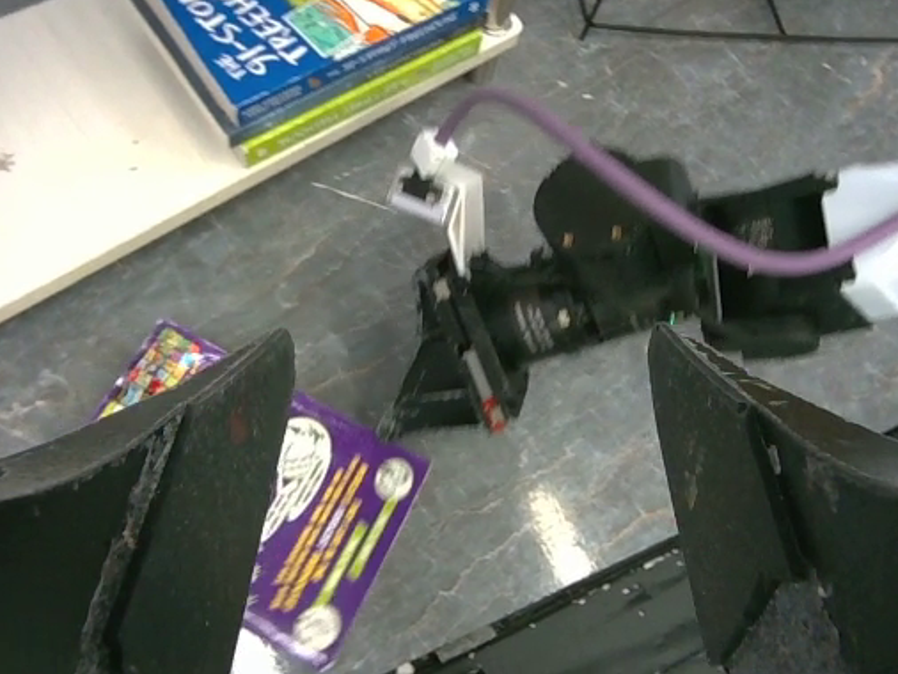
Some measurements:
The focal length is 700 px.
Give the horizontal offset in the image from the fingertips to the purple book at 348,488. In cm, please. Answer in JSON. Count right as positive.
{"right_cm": -7.8}

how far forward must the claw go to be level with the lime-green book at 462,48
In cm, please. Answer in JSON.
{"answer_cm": 36.5}

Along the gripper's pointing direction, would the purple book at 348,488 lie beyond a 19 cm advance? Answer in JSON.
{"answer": false}

